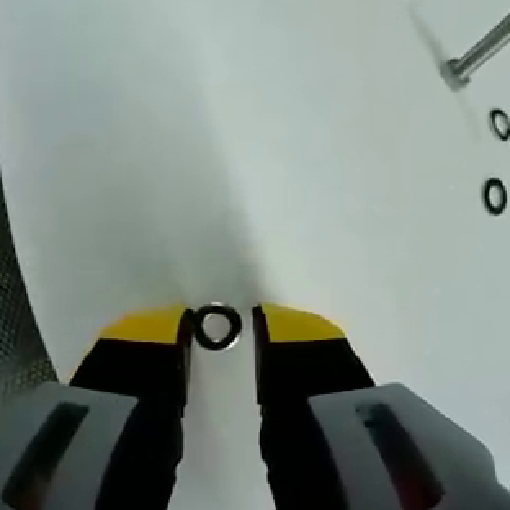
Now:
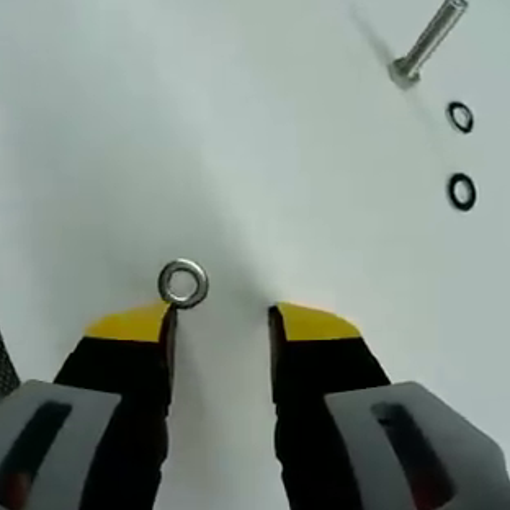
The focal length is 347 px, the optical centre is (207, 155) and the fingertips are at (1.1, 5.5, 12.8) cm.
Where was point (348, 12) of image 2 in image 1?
[406, 8]
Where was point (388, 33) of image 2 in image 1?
[443, 33]
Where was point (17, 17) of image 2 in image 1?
out of view
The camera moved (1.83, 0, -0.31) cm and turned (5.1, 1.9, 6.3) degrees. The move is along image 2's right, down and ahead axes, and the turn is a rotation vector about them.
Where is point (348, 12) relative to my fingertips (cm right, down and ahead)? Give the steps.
Match in image 1: (406, 8)
Lens distortion: too large to triangulate
Depth ≈ 17.5 cm
Right of the camera ≈ 8.1 cm
Down from the camera ≈ -8.2 cm
Offset = (right, down, depth) - fingertips = (8.1, -8.2, 17.5) - (1.1, 5.5, 12.8) = (7.0, -13.7, 4.7) cm
If I closed now, would that point be between the fingertips? no
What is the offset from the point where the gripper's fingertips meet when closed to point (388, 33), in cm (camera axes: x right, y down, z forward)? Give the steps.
Match in image 1: (443, 33)
Lens distortion: too large to triangulate
Depth ≈ 17.0 cm
Right of the camera ≈ 10.3 cm
Down from the camera ≈ -6.9 cm
Offset = (right, down, depth) - fingertips = (10.3, -6.9, 17.0) - (1.1, 5.5, 12.8) = (9.2, -12.4, 4.2) cm
If I closed now, would that point be between the fingertips? no
